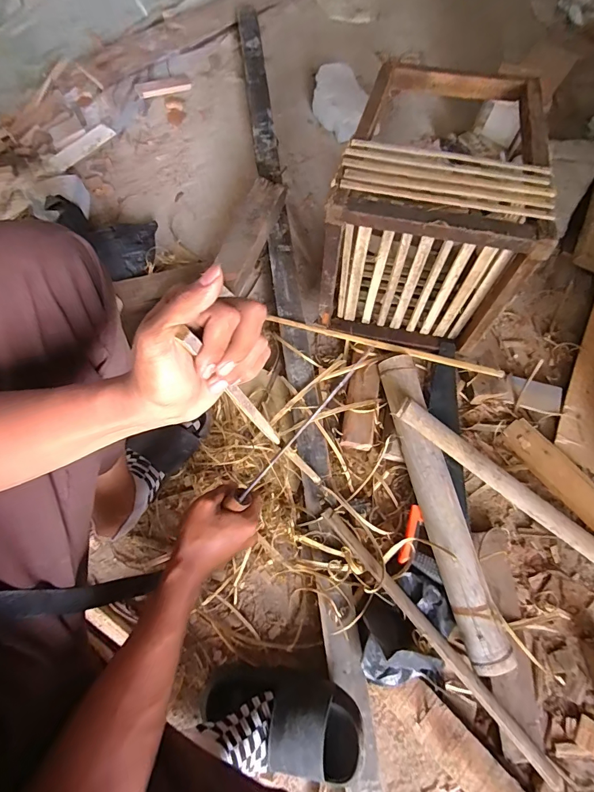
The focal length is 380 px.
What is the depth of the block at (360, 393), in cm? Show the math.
Edges: (370, 363), (360, 450)
True size ≈ 16.8 cm
Size in the image = √((370 - 360)² + (450 - 363)²) = 88 px
Distance = focal length × true size / size in the image = 380 × 16.8 / 88 = 72.5 cm
